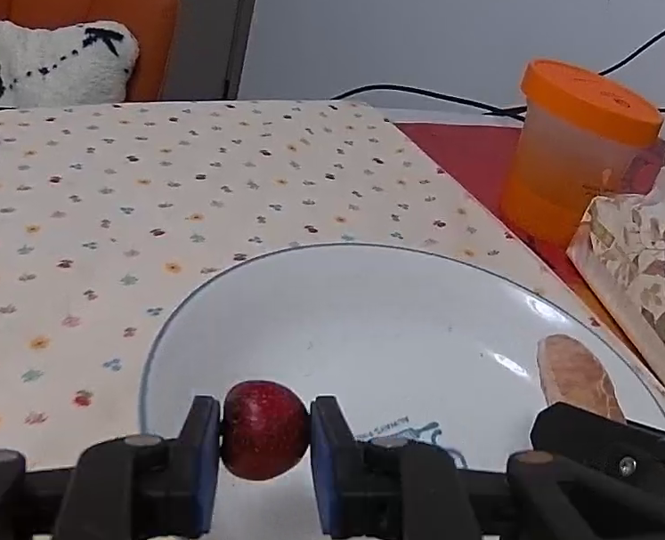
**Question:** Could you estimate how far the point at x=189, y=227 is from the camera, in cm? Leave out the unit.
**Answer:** 34.3

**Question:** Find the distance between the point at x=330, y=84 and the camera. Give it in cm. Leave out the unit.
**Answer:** 145.0

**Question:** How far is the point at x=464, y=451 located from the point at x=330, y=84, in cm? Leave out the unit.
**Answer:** 129.4

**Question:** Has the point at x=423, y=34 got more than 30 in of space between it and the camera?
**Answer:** yes

